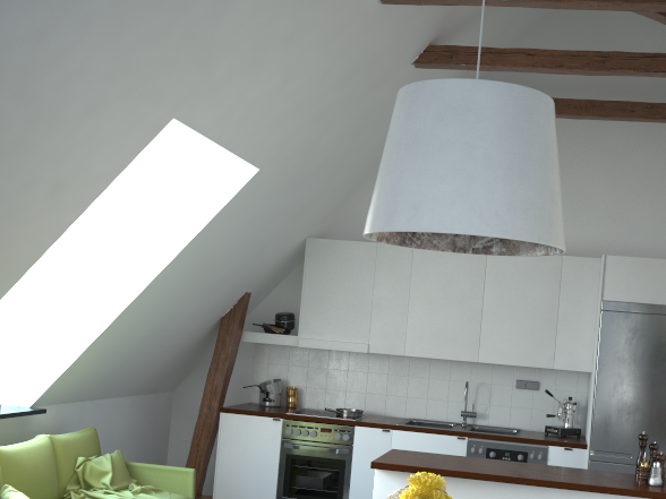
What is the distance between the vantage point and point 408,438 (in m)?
7.73

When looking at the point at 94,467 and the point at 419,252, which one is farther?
the point at 419,252

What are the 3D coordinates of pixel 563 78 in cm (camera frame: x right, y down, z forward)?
(195, -144, 849)

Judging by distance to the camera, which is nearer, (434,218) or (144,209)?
(434,218)

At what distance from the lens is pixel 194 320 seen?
7.81 meters

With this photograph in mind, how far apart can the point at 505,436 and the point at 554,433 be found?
58cm

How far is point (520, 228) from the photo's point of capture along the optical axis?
314cm

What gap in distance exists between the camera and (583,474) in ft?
18.4

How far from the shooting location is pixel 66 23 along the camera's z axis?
3.81 metres

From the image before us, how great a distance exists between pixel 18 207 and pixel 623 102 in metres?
5.09

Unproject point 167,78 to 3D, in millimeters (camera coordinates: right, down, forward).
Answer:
(-749, -772, 4663)

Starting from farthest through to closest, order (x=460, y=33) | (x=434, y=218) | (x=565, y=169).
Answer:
(x=565, y=169), (x=460, y=33), (x=434, y=218)

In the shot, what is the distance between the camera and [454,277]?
8.06 meters

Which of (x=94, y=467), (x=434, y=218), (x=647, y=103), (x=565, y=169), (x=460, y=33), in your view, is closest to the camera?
(x=434, y=218)

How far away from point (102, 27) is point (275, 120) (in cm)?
206

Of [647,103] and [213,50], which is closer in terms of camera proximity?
[213,50]

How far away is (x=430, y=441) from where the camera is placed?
7.69 meters

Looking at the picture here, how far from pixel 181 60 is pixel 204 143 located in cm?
102

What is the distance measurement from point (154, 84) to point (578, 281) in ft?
14.3

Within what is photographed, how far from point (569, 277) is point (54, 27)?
5.10 m

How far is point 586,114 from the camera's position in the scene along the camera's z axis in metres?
7.98

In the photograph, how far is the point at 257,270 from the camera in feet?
26.5

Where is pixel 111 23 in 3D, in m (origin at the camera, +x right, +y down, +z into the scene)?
(-0.86, -0.88, 4.02)
